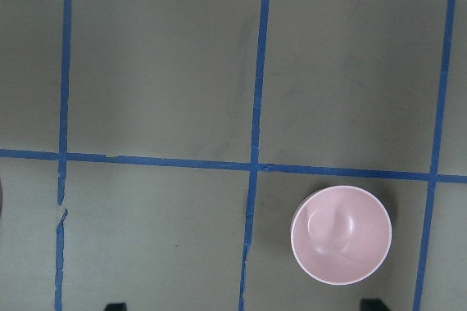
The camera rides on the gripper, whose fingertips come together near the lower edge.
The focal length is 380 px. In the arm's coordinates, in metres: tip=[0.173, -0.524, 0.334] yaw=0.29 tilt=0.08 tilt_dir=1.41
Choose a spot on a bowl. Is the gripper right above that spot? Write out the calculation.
Bowl: at (341, 225)
Spot straight below the gripper: (216, 208)
Error right in the picture ≈ 0.163 m
Error up in the picture ≈ -0.027 m
Picture right, in the arm's axes = (cos(yaw), sin(yaw)) = (cos(0.29), sin(0.29)) = (0.958, 0.286)
Picture up, in the arm's axes = (-sin(yaw), cos(yaw)) = (-0.286, 0.958)
Move = error right × picture right + error up × picture up = 0.163 × (0.958, 0.286) + (-0.027) × (-0.286, 0.958) = (0.164, 0.021) m
Goal = tip + move = (0.173, -0.524) + (0.164, 0.021) = (0.337, -0.503) m
Distance to move = √(0.164² + 0.021²) = 0.165 m
Lined up (within 0.02 m)? 0.165 ≥ 0.02, so no
